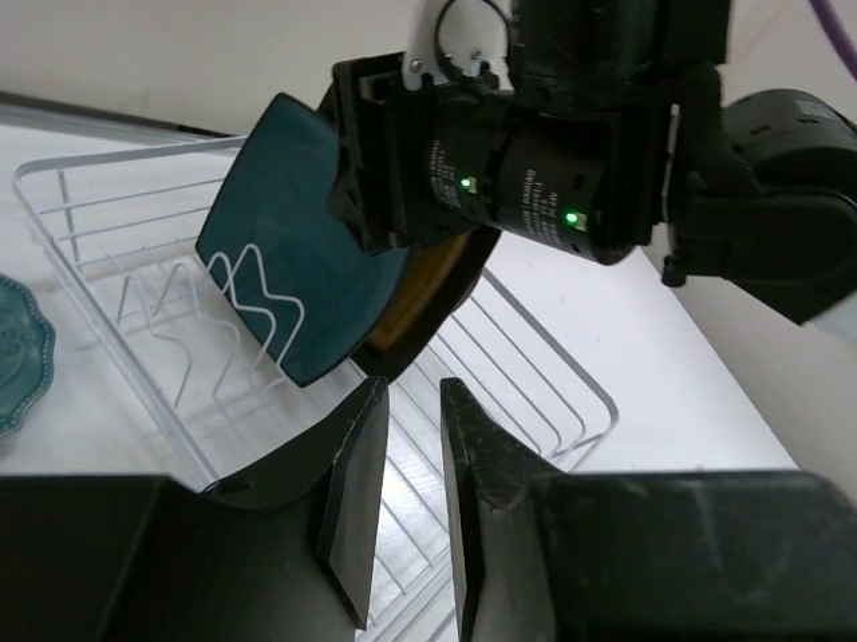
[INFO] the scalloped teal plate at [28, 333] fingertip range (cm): 35.7
